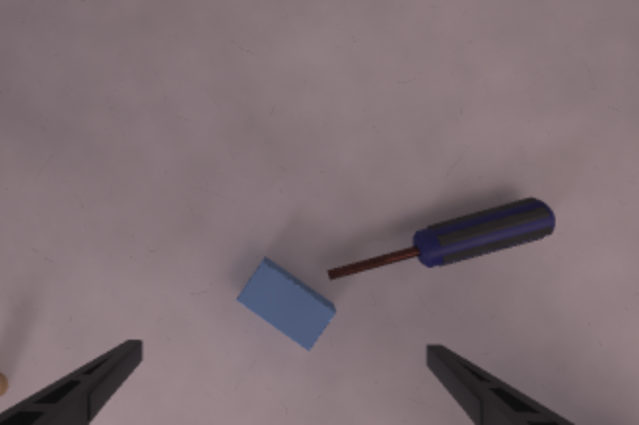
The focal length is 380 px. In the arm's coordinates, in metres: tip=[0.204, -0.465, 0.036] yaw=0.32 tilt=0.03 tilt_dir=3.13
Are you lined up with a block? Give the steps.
Block: pixel (286, 303)
Spot straight below the gripper: (289, 285)
Error right in the image ≈ -0.002 m
Error up in the image ≈ -0.011 m
Image right, in the arm's axes = (cos(yaw), sin(yaw)) = (cos(0.32), sin(0.32)) = (0.949, 0.315)
Image up, in the arm's axes = (-sin(yaw), cos(yaw)) = (-0.315, 0.949)
Move = error right × image right + error up × image up = -0.002 × (0.949, 0.315) + (-0.011) × (-0.315, 0.949) = (0.002, -0.011) m
New position = tip + move = (0.204, -0.465) + (0.002, -0.011) = (0.206, -0.476) m
Length of the move = √(0.002² + (-0.011)²) = 0.011 m
Lined up (within 0.02 m)? 0.011 < 0.02, so yes
